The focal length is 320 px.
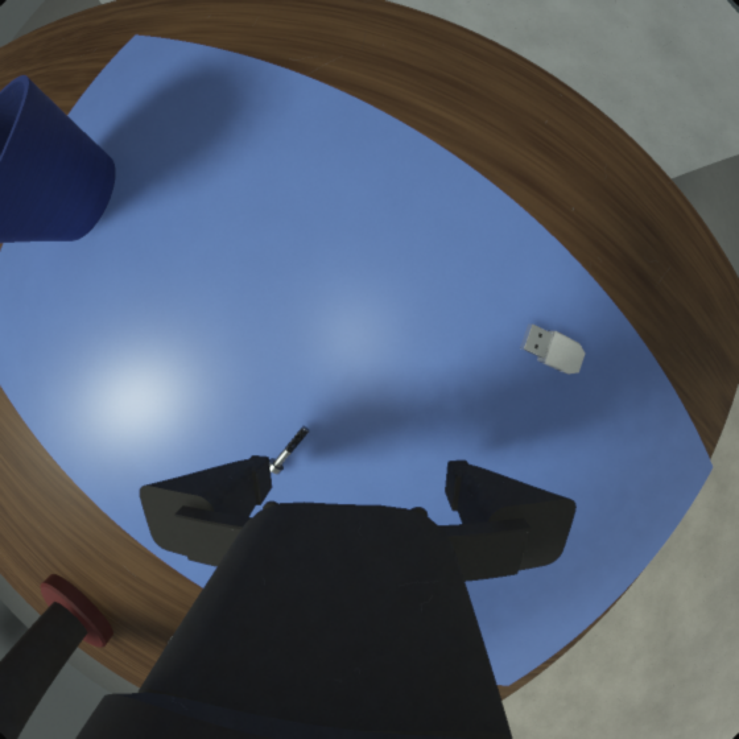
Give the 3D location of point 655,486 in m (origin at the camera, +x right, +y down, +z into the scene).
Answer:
(0.201, 0.082, 0.153)

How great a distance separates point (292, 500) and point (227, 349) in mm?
78

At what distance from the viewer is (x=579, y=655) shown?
27.6 cm

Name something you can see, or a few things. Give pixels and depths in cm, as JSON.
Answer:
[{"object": "USB stick", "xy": [553, 349], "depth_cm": 12.8}, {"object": "bolt", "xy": [288, 451], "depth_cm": 13.5}]

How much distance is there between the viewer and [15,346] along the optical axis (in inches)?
5.02

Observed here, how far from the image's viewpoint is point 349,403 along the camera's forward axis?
0.138 metres

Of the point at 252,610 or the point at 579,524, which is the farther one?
the point at 579,524

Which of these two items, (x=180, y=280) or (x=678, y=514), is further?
(x=678, y=514)

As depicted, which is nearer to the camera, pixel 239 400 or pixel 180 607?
pixel 239 400

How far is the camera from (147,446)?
13.9 cm

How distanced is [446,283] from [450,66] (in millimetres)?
125

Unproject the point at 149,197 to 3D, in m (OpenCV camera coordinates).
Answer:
(-0.111, -0.087, 0.120)

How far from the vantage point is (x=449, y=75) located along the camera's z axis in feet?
0.374

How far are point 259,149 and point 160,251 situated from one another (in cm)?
6.7

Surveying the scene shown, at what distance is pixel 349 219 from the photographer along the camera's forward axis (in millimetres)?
126

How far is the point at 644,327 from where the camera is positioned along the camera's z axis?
13.6 centimetres

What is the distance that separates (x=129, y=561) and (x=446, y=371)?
0.792ft

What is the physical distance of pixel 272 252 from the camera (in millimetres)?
127
